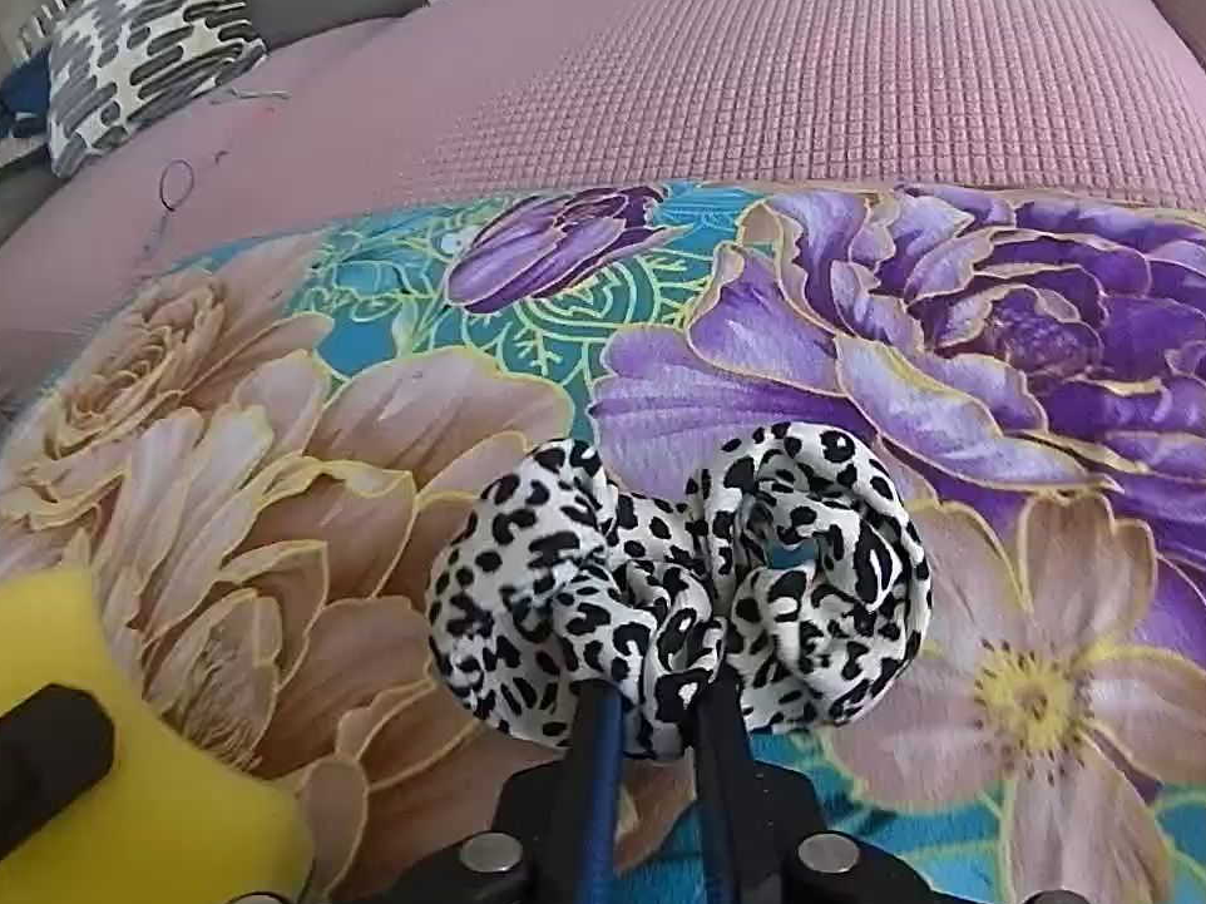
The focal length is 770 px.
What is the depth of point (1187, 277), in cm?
16.6
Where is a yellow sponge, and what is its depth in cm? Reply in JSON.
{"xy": [133, 882], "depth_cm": 10.4}
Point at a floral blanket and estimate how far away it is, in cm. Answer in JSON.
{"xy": [1072, 420], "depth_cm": 15.4}
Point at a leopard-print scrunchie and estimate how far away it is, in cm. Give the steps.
Position in the image: (686, 597)
Opposite edges: (426, 614), (930, 576)
Apparent size = √((930 − 426)² + (614 − 576)²) = 505 px
Physical size ≈ 8.7 cm
Distance from the camera = focal length × physical size ÷ apparent size = 770 × 8.7 ÷ 505 = 13.3 cm
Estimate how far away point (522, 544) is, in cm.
12.3
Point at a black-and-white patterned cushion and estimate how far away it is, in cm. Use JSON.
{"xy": [158, 45], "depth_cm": 76.3}
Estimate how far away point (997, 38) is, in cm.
27.9
